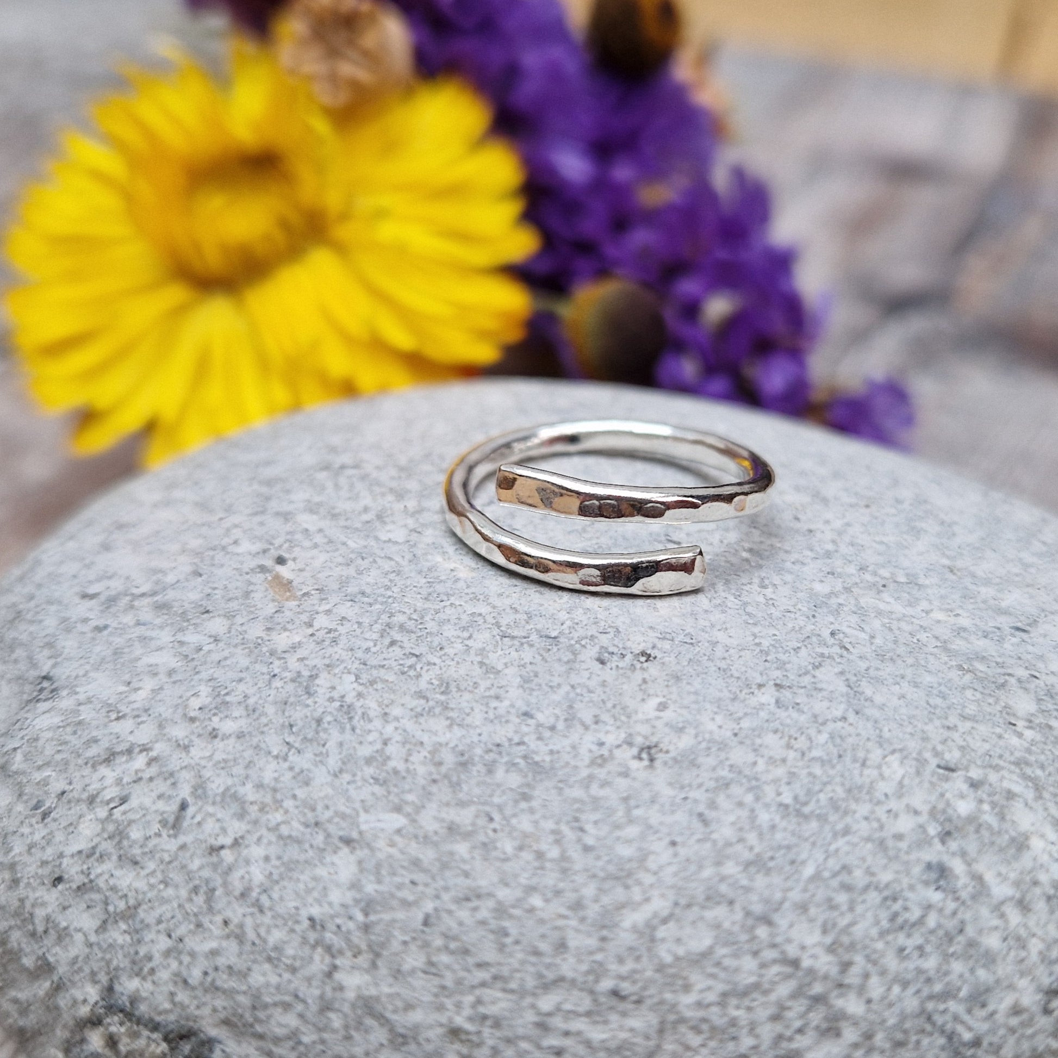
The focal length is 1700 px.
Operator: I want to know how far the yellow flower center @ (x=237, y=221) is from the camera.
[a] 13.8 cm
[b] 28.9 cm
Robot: [a]
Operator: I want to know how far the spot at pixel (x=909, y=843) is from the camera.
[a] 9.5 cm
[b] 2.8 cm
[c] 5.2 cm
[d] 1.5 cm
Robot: [a]
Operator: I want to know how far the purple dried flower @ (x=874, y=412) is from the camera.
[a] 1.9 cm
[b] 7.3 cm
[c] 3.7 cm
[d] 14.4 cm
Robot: [d]
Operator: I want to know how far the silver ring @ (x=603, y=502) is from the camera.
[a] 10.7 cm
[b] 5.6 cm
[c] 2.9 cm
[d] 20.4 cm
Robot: [a]
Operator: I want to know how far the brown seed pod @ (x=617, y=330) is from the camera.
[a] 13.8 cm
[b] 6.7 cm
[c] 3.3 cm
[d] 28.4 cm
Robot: [a]
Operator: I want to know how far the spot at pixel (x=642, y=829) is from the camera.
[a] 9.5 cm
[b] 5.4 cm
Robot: [a]
